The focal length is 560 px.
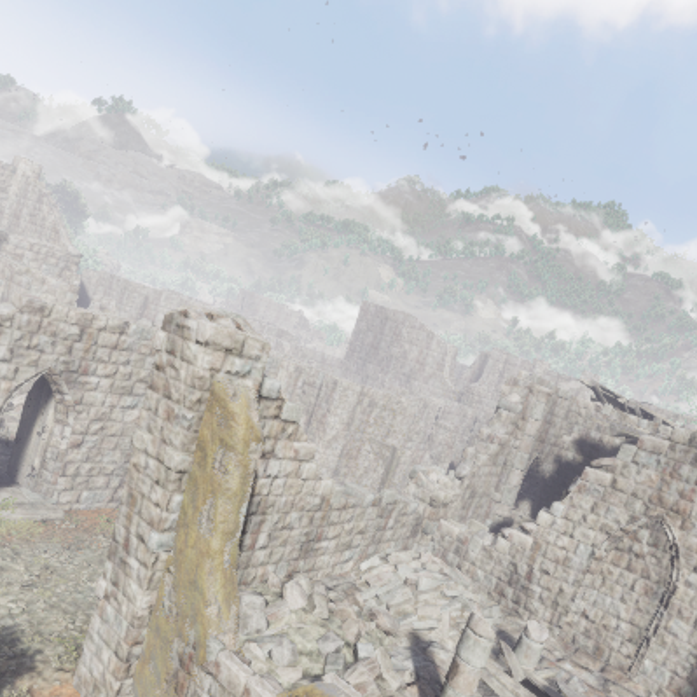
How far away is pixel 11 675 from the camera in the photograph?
10.3 meters

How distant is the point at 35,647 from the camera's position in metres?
11.3

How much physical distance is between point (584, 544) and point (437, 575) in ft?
13.5

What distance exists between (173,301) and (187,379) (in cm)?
3730

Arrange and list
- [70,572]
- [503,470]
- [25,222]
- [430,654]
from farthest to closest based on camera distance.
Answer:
1. [25,222]
2. [503,470]
3. [70,572]
4. [430,654]

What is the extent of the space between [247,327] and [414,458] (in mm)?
23245

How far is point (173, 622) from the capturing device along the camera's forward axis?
370 inches

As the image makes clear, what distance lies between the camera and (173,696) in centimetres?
905

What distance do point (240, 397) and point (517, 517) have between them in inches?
694

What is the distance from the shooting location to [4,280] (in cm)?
2934

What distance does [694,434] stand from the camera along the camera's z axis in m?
13.2

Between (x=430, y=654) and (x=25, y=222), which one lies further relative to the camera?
(x=25, y=222)

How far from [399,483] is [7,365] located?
2087cm

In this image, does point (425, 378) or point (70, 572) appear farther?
point (425, 378)

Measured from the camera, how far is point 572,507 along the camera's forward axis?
14.6m

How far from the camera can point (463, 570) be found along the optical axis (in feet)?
53.3

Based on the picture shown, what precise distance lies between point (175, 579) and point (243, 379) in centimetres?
362

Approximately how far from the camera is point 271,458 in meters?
11.5

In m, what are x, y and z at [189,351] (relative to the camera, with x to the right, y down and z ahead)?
(-2.61, 0.15, 9.77)

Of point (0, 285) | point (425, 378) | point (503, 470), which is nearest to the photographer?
point (503, 470)

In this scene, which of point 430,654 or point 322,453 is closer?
point 430,654

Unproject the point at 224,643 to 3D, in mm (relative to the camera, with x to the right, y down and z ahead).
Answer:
(-2009, 4870, 8844)

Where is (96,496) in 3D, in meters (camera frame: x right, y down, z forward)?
(-8.31, 5.12, 19.15)
